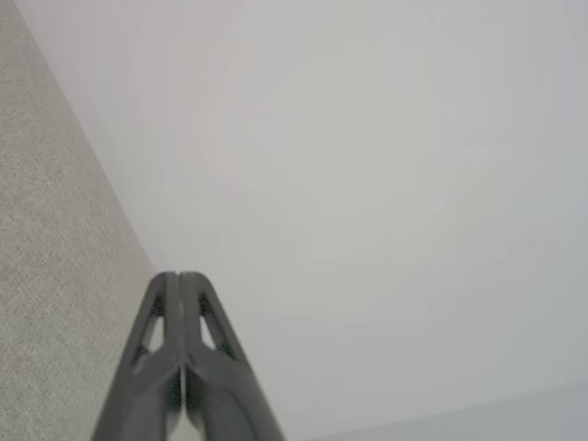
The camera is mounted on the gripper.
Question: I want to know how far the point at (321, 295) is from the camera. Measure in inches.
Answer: about 29.9 in

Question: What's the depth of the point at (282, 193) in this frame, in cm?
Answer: about 67.1 cm

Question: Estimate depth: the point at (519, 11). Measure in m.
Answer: about 0.599 m

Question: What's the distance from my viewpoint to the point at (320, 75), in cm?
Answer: about 59.9 cm

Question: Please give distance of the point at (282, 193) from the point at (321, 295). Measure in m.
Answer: about 0.180 m

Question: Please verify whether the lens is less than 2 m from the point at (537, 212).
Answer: yes

